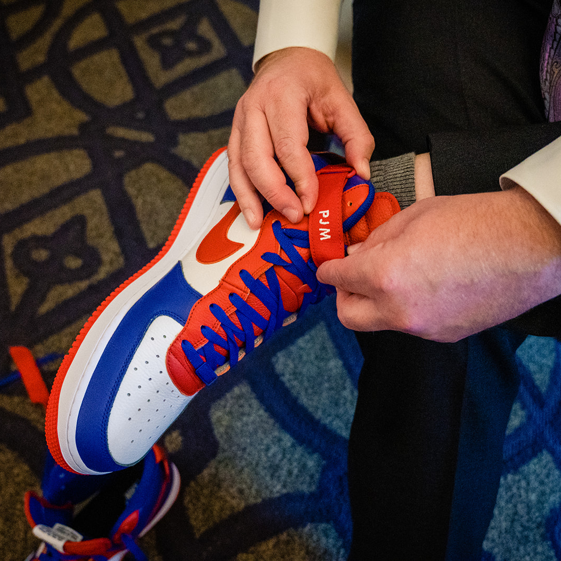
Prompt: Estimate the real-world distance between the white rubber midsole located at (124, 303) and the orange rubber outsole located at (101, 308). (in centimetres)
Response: about 2.2 centimeters

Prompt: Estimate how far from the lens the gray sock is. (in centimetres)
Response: about 36.2 centimeters

